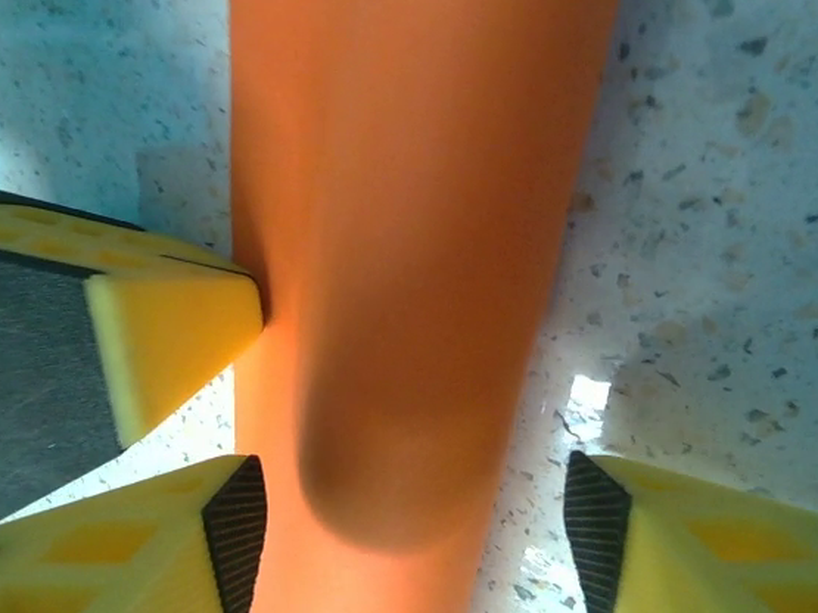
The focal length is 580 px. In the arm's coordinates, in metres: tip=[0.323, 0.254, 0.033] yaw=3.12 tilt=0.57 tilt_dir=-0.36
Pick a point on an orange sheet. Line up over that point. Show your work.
Orange sheet: at (420, 47)
Going straight down, the gripper lands at: (437, 459)
Offset right in the picture ~ 0.002 m
Offset up in the picture ~ 0.066 m
Picture right, in the arm's axes = (cos(yaw), sin(yaw)) = (cos(3.12), sin(3.12)) = (-1.000, 0.022)
Picture up, in the arm's axes = (-sin(yaw), cos(yaw)) = (-0.022, -1.000)
Move = offset right * picture right + offset up * picture up = 0.002 * (-1.000, 0.022) + 0.066 * (-0.022, -1.000) = (-0.003, -0.066) m
Goal = tip + move = (0.323, 0.254) + (-0.003, -0.066) = (0.320, 0.188) m
Distance to move = sqrt((-0.003)**2 + (-0.066)**2) = 0.066 m
Lined up before the move (within 0.02 m)? 0.066 >= 0.02, so no
